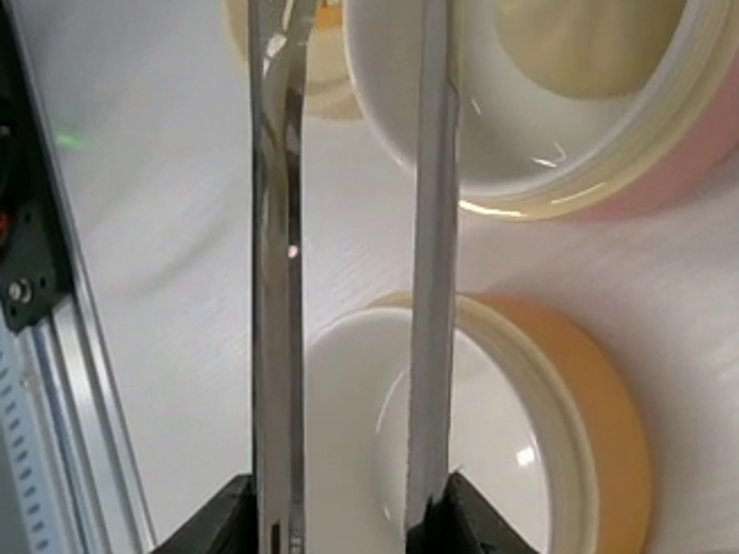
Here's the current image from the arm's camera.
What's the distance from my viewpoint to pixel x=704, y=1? 194 mm
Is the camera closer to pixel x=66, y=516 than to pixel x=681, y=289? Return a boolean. False
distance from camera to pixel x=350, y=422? 300 mm
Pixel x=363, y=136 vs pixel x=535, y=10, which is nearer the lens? Pixel x=535, y=10
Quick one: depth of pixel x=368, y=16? 266 mm
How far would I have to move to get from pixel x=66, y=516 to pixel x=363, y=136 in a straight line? 295 mm
